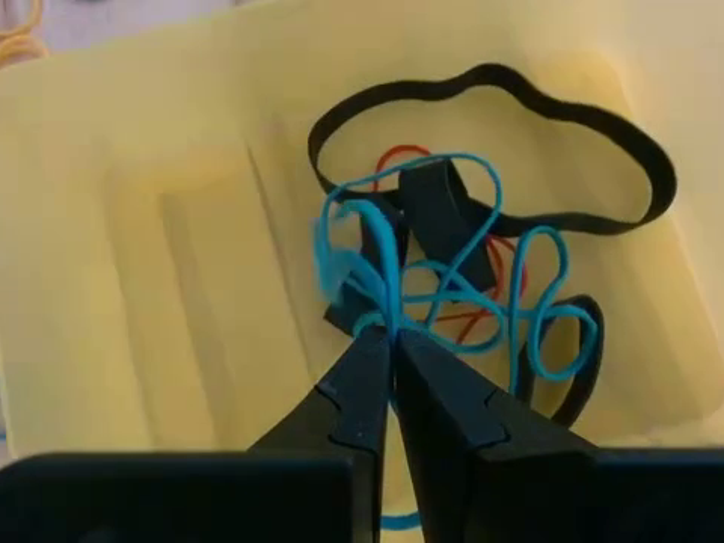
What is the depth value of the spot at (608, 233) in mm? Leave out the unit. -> 200
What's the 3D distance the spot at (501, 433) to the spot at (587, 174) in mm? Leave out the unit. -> 177
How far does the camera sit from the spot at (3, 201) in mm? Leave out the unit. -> 154
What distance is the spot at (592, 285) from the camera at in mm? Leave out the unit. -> 203
